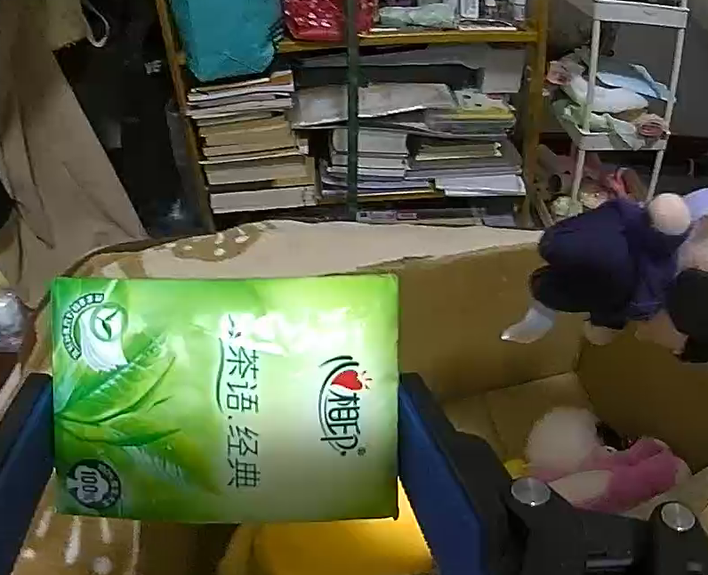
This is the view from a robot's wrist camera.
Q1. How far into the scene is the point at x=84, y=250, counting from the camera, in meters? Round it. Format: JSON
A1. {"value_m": 0.98}

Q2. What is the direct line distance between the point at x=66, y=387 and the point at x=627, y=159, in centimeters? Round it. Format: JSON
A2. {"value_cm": 145}

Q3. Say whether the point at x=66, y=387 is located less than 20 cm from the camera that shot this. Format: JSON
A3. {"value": true}

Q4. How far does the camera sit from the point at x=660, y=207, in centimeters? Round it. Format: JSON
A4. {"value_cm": 13}

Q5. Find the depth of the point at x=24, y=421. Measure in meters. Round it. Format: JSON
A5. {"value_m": 0.08}

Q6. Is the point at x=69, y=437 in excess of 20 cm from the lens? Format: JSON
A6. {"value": false}

